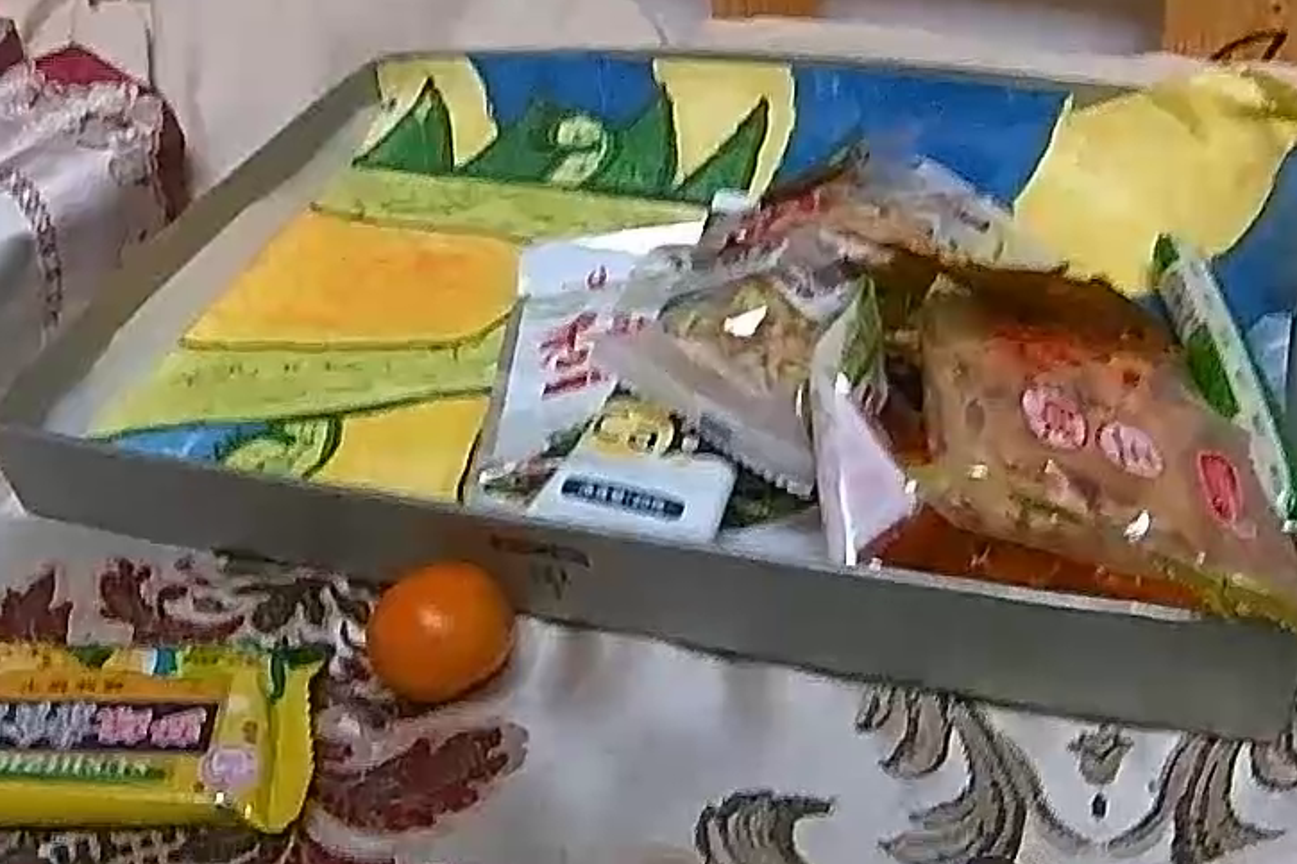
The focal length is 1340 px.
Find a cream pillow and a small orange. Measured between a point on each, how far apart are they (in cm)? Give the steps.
Cream pillow: pixel (389, 4), depth ≈ 53.7 cm
Small orange: pixel (437, 630), depth ≈ 29.1 cm
Difference in the image plane ≈ 25.2 cm
Depth difference = 53.7 − 29.1 = 24.6 cm
Straight-line distance = √(difference in the image plane² + depth difference²) = √(25.2² + 24.6²) = 35.2 cm
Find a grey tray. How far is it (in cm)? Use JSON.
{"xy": [317, 505], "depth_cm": 32.0}
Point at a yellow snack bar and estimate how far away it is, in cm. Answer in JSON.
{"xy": [84, 737], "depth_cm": 28.0}
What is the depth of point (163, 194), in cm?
48.2
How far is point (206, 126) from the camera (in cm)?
51.2
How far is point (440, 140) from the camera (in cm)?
50.6
